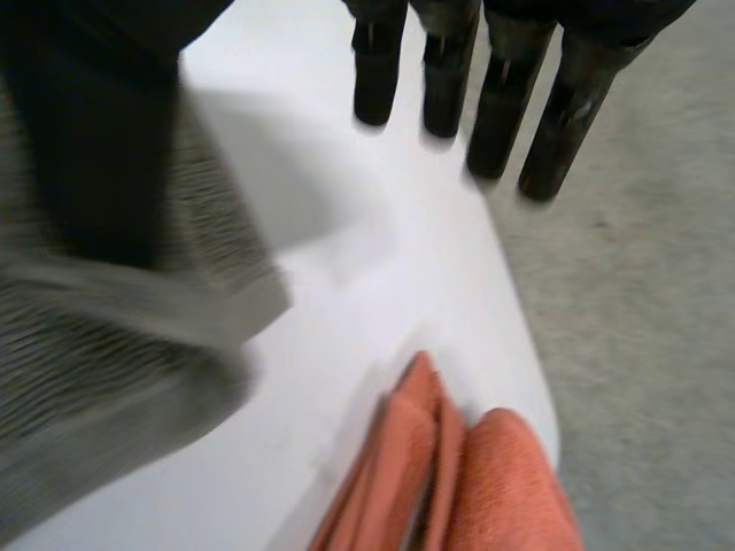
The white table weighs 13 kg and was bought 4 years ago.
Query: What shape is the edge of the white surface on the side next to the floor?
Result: Gently curved
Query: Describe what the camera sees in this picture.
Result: A white tabletop with a rounded edge fills the middle of the view, with a grey speckled floor beyond it. A grey ribbed cloth lies on the left and orange-red folded fabric is at the bottom. Black gripper fingers reach in from the top.
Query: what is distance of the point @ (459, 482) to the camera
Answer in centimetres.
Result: ~22.3 cm
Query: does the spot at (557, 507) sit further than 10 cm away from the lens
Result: yes
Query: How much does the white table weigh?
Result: The white table weighs 13 kg.
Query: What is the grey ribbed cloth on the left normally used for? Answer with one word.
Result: Wiping
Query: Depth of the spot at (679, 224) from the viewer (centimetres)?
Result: ~43.4 cm
